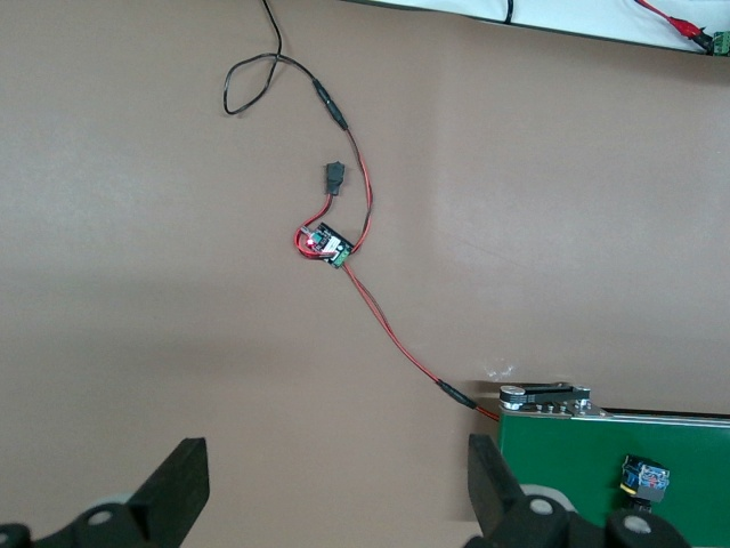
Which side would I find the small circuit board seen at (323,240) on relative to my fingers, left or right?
left
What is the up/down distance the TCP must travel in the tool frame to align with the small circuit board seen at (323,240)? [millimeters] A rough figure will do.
76 up
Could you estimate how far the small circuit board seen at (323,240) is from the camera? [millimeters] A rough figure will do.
527
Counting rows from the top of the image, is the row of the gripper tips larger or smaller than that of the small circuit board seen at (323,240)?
larger
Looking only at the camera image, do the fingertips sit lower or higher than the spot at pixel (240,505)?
higher
